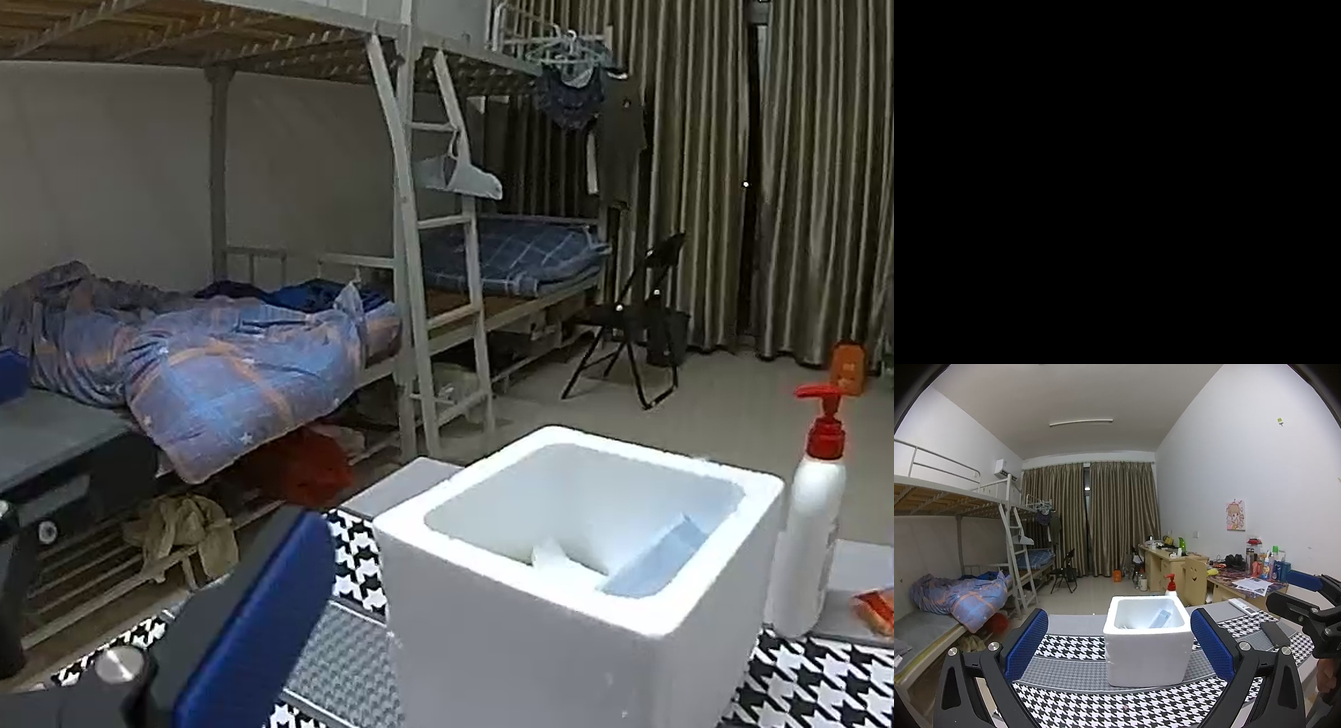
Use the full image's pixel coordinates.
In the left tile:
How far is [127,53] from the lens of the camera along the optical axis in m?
2.096

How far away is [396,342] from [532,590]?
80.81 inches

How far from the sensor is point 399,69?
2.140m

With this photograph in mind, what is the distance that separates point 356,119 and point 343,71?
0.514 meters

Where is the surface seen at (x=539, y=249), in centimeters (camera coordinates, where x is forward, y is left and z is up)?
(370.7, -48.4, 60.8)

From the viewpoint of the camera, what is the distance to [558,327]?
3.711m

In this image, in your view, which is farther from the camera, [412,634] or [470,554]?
[412,634]

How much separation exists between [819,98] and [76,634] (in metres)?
3.969

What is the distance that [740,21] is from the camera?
335.5 cm

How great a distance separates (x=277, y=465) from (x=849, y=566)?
176.8 centimetres

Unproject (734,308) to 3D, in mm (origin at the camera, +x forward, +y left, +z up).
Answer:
(3813, -1630, 307)

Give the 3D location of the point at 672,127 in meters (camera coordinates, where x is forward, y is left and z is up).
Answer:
(3.712, -1.244, 1.336)

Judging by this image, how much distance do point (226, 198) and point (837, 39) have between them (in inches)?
124.61

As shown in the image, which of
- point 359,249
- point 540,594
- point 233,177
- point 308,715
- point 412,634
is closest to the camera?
point 540,594

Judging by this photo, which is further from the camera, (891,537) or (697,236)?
(697,236)

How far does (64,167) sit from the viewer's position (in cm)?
214.7

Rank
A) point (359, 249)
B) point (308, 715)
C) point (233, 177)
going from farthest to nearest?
point (359, 249), point (233, 177), point (308, 715)

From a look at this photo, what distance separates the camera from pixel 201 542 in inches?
71.89

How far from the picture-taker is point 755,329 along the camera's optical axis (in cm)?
380.9

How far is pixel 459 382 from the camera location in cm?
263.1

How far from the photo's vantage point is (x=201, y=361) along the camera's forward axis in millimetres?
1589

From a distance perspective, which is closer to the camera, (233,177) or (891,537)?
(891,537)

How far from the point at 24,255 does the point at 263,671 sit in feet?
8.084
